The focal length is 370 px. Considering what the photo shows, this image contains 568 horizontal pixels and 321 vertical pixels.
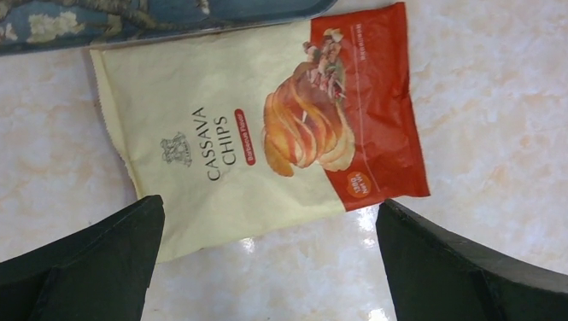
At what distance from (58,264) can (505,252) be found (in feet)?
1.636

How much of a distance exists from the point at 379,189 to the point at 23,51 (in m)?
0.343

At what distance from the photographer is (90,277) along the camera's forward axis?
0.088 meters

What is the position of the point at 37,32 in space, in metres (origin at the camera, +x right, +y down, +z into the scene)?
(-0.207, -0.108, 0.297)

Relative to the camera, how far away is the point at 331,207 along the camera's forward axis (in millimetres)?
355

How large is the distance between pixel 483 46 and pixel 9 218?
49.9 centimetres

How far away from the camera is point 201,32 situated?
319mm

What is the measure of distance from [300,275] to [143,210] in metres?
0.297

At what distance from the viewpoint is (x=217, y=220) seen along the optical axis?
0.332 meters

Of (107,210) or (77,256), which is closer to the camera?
(77,256)

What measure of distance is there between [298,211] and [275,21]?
0.173m

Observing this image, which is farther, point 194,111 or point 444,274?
point 194,111

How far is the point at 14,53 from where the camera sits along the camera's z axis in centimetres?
29.5

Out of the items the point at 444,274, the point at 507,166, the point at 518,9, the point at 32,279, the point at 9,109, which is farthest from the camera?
the point at 507,166

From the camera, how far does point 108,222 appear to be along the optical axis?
0.363 ft

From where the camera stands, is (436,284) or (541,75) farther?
(541,75)

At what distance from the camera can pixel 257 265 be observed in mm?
382

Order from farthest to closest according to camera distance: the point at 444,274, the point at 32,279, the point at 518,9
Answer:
the point at 518,9 → the point at 444,274 → the point at 32,279

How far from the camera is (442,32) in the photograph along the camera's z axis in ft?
1.275

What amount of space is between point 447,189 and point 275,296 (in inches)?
8.81

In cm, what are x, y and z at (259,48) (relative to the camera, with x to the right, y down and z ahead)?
(-2.2, -9.9, 32.6)

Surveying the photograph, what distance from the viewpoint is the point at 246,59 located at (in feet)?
1.060

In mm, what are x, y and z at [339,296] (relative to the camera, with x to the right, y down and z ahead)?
(61, 151, 411)
